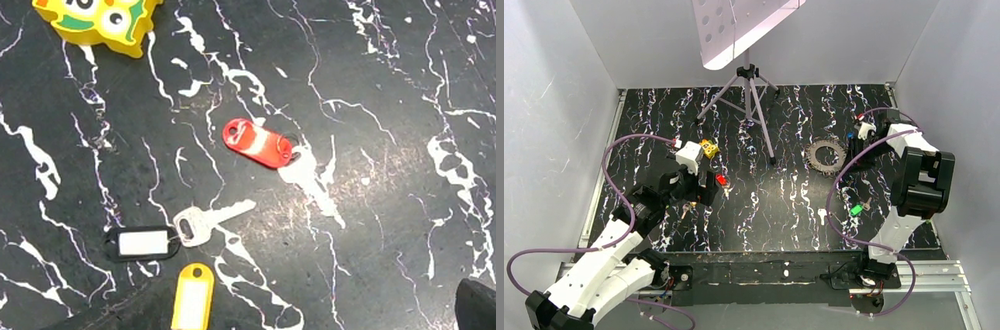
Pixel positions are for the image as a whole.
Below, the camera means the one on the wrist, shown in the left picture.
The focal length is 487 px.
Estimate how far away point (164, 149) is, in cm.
32.0
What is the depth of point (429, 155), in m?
0.34
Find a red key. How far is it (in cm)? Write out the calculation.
Location: (257, 141)
Edge pixels: (224, 126), (290, 159)
Size in pixels = √((290 - 224)² + (159 - 126)²) = 74 px
Actual size ≈ 5.0 cm
Depth = focal length × actual size / size in pixels = 487 × 5.0 / 74 = 32.9 cm
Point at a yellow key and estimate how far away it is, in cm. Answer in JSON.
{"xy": [191, 299], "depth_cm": 30.5}
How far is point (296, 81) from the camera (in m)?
0.34
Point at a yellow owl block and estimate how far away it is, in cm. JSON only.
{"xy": [98, 4], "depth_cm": 31.0}
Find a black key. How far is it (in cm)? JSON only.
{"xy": [140, 241], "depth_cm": 30.7}
